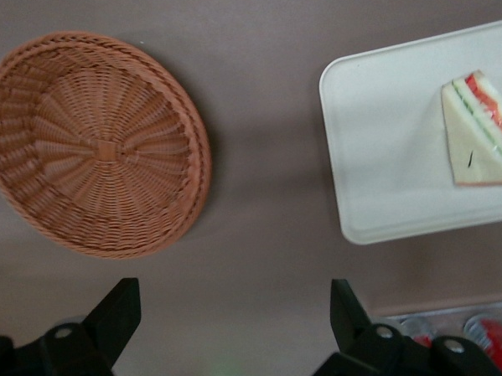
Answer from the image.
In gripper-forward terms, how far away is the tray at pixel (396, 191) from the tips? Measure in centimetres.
About 29.9 centimetres
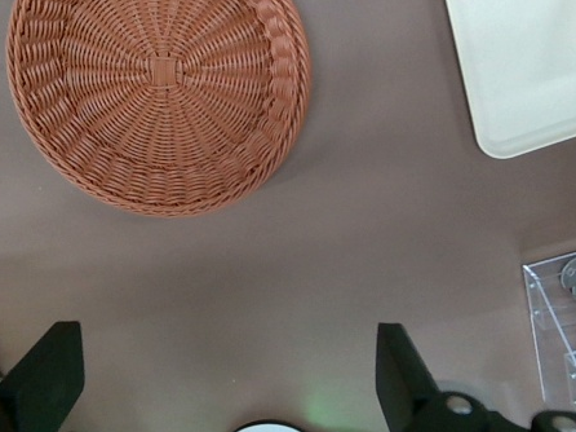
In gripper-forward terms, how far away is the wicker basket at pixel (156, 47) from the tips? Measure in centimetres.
About 37.4 centimetres
